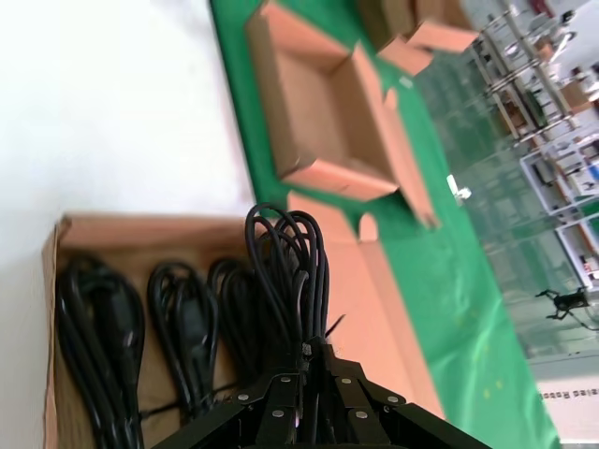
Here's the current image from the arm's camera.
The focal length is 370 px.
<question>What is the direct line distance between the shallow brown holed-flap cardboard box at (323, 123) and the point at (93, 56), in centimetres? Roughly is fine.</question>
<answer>30 cm</answer>
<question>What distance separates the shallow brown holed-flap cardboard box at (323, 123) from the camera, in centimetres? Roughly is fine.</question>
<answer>53 cm</answer>
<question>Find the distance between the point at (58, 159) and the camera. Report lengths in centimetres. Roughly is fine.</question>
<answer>27 cm</answer>
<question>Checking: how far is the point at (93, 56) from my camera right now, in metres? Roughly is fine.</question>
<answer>0.32 m</answer>
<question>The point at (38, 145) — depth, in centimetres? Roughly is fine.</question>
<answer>26 cm</answer>
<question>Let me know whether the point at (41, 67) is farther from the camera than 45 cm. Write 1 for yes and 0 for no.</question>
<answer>0</answer>
